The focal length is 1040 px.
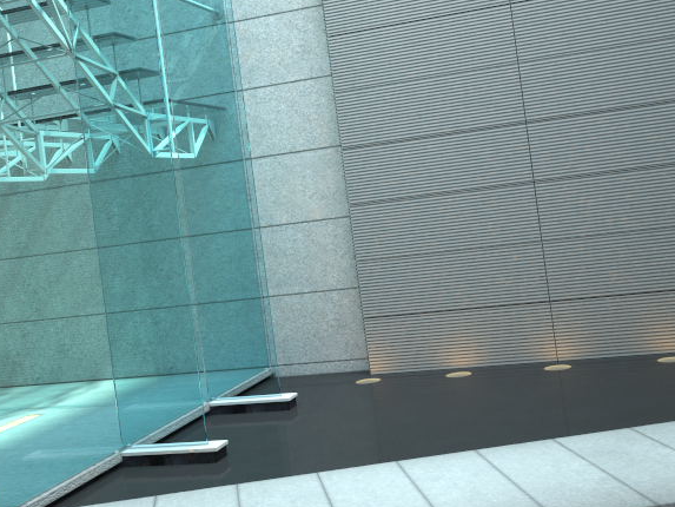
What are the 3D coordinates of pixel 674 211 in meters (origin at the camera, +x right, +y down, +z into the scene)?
(1.67, -0.21, 5.30)

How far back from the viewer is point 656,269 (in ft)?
17.5

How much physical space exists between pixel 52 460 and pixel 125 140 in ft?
4.20

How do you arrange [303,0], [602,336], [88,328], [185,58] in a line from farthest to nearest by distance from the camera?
[303,0] > [602,336] > [185,58] > [88,328]

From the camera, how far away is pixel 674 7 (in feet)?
17.1

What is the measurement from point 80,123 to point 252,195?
108cm

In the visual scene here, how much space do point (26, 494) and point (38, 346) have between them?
52cm

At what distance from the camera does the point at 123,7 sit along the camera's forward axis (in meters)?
4.13

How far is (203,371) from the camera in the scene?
5.16m

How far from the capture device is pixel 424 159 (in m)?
5.60

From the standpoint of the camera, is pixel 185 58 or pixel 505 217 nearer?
pixel 185 58

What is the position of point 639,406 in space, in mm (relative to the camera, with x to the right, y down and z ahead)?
(1188, 599, 4262)

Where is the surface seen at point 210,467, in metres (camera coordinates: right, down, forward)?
(-0.49, 0.82, 4.05)

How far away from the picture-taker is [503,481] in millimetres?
3190

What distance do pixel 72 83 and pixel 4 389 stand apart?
133cm

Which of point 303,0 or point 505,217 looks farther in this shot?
point 303,0

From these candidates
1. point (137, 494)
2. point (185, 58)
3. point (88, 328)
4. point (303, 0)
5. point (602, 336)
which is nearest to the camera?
point (137, 494)

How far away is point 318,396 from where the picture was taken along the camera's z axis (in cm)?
529

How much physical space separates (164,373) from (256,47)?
2.45 m

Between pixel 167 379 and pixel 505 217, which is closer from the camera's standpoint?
pixel 167 379

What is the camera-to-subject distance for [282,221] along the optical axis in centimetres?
602

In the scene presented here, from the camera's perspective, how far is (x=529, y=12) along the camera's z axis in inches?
213

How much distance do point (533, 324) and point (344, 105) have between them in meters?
1.53
